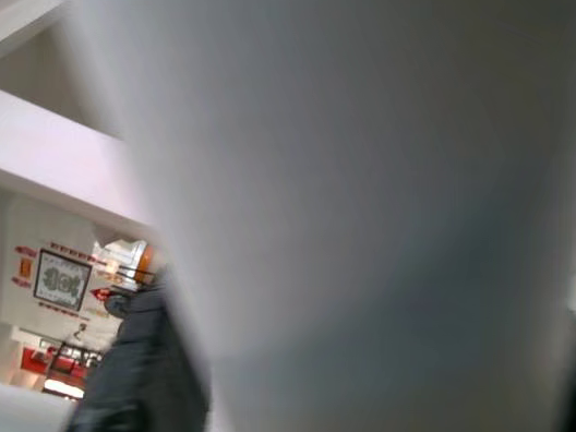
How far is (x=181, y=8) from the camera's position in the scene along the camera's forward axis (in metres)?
0.045

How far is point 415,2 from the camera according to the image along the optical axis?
4.5 cm

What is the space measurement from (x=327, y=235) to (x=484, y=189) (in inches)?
0.76

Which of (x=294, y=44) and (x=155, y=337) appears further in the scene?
(x=155, y=337)

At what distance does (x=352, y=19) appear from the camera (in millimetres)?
45

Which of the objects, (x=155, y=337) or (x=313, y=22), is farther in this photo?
(x=155, y=337)

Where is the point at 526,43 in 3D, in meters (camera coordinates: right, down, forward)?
(0.026, -0.019, 0.048)

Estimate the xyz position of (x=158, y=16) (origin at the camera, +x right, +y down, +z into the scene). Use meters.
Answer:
(-0.014, -0.021, 0.045)

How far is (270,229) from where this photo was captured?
0.054 m

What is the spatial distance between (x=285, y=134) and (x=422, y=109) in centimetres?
1.5

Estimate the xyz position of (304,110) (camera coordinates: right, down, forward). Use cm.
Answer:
(0.2, -1.1, 4.8)

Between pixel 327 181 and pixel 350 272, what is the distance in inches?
0.50

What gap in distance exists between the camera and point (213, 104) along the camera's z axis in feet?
0.158

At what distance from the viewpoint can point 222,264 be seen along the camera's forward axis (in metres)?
0.060

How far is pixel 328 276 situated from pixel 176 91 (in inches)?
1.15

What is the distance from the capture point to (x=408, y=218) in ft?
0.176

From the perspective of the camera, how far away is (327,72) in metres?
0.046

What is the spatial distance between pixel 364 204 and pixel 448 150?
0.011 metres

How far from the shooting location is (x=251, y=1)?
44 millimetres

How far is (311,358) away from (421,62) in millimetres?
41
